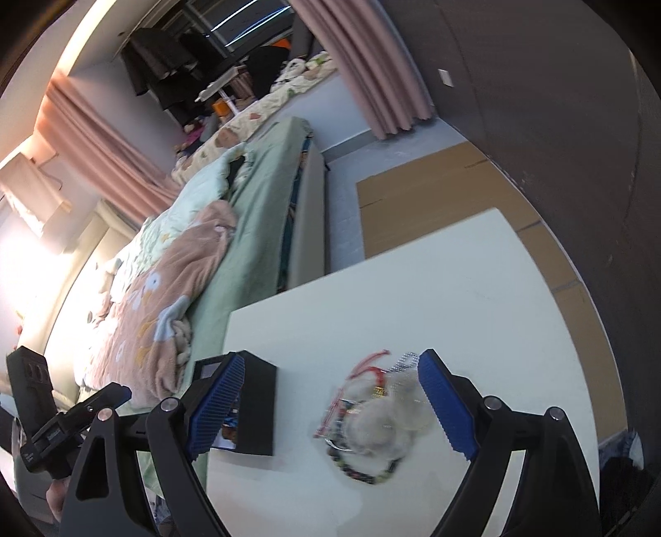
Q1. Quick one: depth of pixel (275, 364)?
A1. 31.1 cm

Q2. Quick one: depth of pixel (441, 300)?
A2. 24.1 cm

Q3. Quick one: depth of pixel (461, 390)?
A3. 7.6 cm

Q4. Quick one: depth of pixel (198, 331)?
A4. 46.2 cm

